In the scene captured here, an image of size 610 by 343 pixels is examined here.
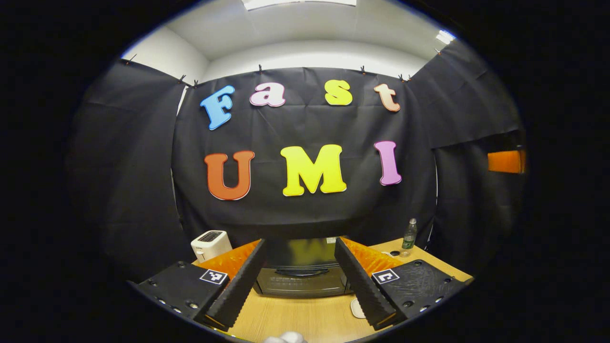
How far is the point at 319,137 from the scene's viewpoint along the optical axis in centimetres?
79.7

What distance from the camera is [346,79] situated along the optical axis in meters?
0.829

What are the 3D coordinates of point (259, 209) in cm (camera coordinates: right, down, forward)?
(-21.8, 19.6, 71.5)

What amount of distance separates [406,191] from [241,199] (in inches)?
36.61

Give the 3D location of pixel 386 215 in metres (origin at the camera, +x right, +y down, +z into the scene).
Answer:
(0.475, 0.260, 0.742)

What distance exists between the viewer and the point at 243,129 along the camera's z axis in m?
0.777

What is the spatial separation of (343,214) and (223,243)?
597 mm

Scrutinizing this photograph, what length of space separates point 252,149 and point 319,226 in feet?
1.850

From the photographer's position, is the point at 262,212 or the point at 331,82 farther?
the point at 331,82

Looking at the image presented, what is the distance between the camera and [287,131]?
79.2cm

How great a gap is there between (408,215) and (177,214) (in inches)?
54.60

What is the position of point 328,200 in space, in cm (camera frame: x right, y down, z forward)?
(12.4, 14.4, 73.4)

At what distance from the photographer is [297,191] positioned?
2.421ft

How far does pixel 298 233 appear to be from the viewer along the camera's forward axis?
27.71 inches

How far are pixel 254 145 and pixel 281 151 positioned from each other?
156 mm

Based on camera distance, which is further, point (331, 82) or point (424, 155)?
point (331, 82)

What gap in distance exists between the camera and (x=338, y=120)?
81.2 centimetres

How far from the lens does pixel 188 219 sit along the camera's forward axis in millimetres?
688

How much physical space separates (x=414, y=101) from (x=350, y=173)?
79.7cm

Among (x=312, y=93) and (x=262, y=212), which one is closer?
(x=262, y=212)

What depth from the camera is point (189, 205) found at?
0.686 metres
